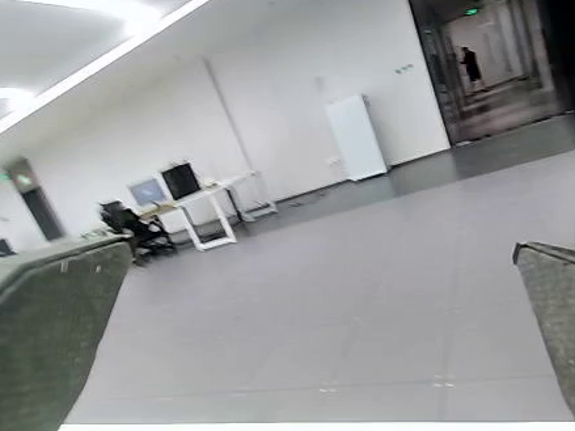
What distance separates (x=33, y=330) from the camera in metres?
0.066

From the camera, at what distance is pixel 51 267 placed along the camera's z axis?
0.227 feet

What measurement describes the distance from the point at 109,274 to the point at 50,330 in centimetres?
2.1

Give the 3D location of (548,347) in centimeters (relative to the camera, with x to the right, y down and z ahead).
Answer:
(5.6, 2.8, 8.0)

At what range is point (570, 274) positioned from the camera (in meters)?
0.068

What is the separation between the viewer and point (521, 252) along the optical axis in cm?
9.0

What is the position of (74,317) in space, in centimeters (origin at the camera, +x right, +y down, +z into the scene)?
(-4.0, 1.9, 7.9)

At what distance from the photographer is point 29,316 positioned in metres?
0.065

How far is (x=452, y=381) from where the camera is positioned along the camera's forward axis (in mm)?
1268

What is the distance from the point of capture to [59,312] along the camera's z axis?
0.074m

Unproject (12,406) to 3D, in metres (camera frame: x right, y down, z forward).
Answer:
(-0.039, 0.028, 0.061)

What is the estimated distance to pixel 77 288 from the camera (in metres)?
0.079

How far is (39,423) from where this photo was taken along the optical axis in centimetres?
7.0
